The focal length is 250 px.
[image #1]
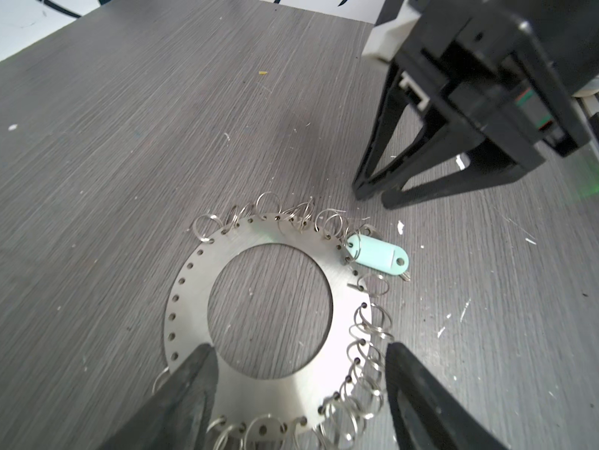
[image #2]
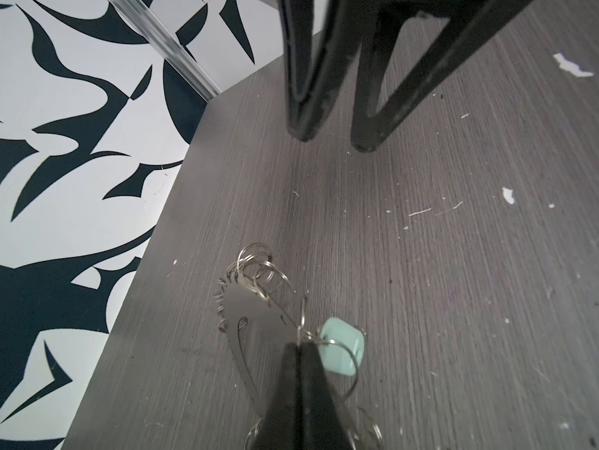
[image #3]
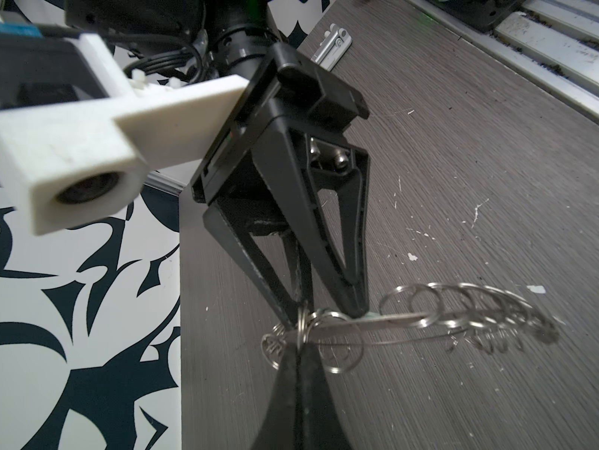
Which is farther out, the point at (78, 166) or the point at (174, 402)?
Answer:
The point at (174, 402).
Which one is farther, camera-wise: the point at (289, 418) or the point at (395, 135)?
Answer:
The point at (395, 135).
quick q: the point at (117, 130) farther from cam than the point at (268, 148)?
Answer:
No.
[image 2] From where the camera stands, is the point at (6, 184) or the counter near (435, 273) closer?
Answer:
The counter near (435, 273).
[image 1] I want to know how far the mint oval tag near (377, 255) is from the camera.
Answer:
0.19 m.
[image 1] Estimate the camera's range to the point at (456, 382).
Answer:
0.16 m.
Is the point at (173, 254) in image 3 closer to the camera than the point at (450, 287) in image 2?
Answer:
No.
